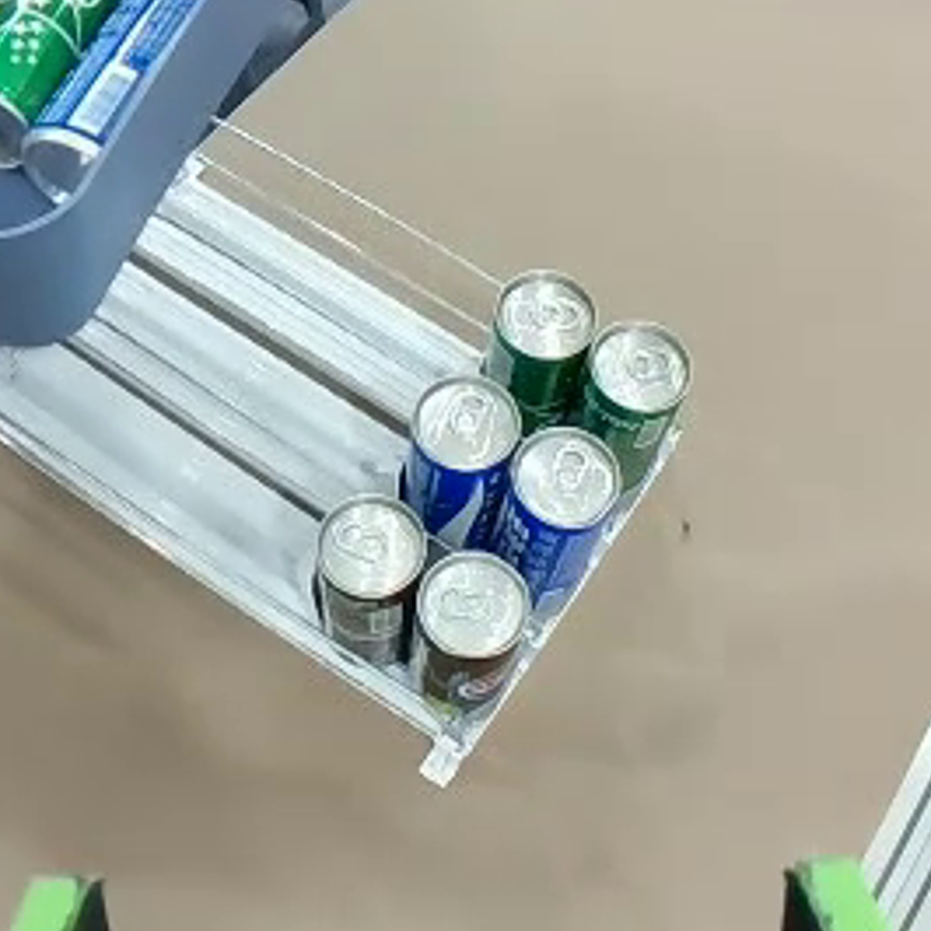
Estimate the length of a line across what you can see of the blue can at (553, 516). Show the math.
Real span: about 4.6 cm
Endpoints: (512, 497), (601, 538)
Span in the image = sqrt((601 - 512)^2 + (538 - 497)^2) = 98 px
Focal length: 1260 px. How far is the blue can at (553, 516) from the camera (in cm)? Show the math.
Distance from the camera = focal length * real span / span in the image = 1260 * 4.6 / 98 = 59.1 cm
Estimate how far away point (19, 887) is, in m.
0.621
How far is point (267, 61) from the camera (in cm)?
202.7
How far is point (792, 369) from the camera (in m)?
0.784
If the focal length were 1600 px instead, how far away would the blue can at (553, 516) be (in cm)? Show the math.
Distance from the camera = focal length * real span / span in the image = 1600 * 4.6 / 98 = 75.1 cm
